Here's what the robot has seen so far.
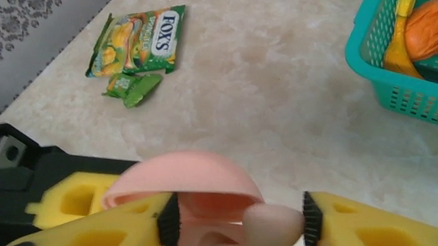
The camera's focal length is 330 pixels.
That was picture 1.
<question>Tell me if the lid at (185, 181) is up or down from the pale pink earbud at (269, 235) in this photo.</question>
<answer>up</answer>
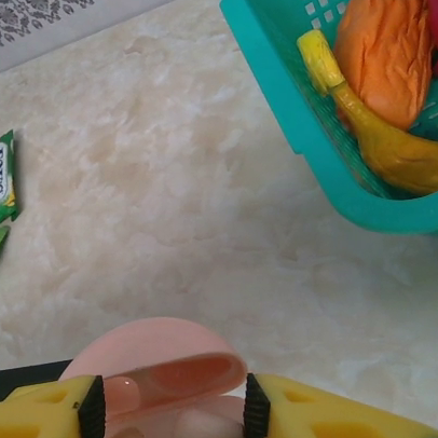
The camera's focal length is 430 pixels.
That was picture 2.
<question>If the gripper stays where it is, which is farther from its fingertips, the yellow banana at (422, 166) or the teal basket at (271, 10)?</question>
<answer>teal basket</answer>
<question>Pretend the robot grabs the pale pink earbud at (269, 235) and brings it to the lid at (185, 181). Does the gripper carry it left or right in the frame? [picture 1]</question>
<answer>left</answer>
